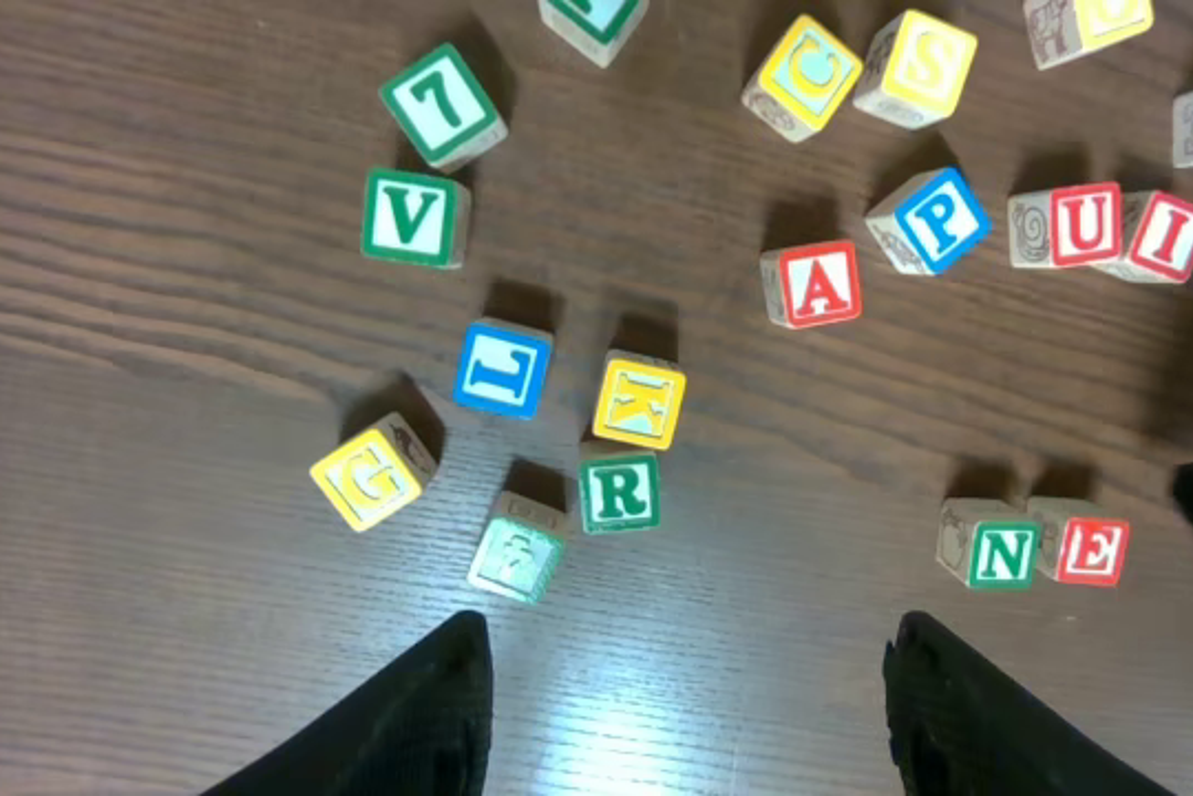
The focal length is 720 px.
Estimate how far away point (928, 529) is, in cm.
33.0
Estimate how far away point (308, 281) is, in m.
0.276
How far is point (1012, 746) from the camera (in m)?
0.061
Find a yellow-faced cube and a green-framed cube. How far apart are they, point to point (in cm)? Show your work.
Yellow-faced cube: at (922, 51), depth ≈ 25.9 cm
Green-framed cube: at (440, 107), depth ≈ 24.3 cm
Offset across the image ≈ 17.2 cm
Depth offset = 25.9 - 24.3 = 1.6 cm
Distance = √(offset across the image² + depth offset²) = √(17.2² + 1.6²) = 17.3 cm
